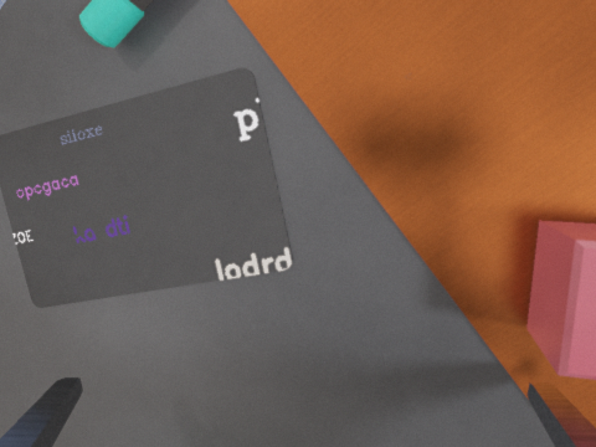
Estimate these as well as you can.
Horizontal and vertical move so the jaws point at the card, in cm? 4.4 centimetres to the left, then 3.5 centimetres up
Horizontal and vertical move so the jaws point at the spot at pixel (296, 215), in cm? 0.2 centimetres to the left, then 3.3 centimetres up
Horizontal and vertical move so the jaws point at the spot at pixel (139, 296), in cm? 4.8 centimetres to the left, then 0.5 centimetres up
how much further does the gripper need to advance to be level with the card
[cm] ~3.6 centimetres
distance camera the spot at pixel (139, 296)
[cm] ~13.9 centimetres
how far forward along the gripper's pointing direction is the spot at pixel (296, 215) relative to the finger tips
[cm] ~2.7 centimetres
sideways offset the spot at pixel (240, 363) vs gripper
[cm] 1.8 centimetres to the left
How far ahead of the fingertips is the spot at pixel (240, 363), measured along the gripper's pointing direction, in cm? ~2.1 centimetres
